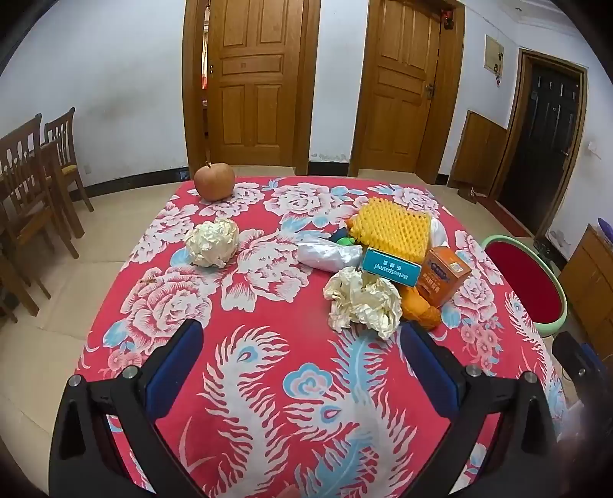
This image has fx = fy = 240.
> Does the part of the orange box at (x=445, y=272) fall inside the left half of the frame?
No
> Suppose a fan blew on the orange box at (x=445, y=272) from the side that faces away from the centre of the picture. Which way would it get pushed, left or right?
Left
